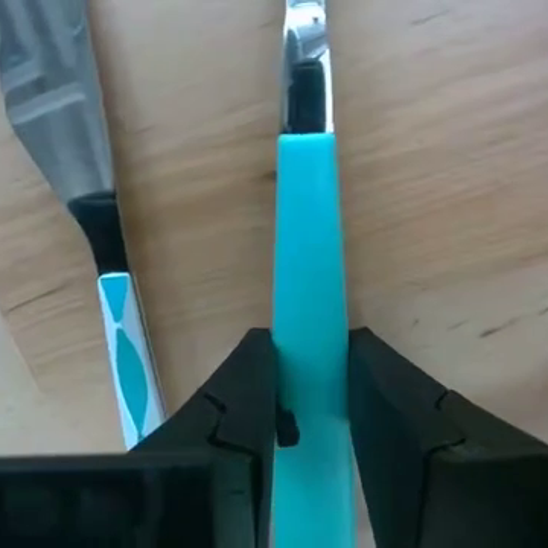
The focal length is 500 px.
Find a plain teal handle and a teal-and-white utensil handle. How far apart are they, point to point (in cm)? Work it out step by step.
Plain teal handle: at (314, 522), depth ≈ 10.1 cm
Teal-and-white utensil handle: at (134, 375), depth ≈ 10.2 cm
Gap in the image plane ≈ 4.8 cm
Depth gap = 10.2 − 10.1 = 0.1 cm
Total distance = √(gap in the image plane² + depth gap²) = √(4.8² + 0.1²) = 4.8 cm
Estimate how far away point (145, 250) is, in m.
0.10
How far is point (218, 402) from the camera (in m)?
0.07
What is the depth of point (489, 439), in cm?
6.1
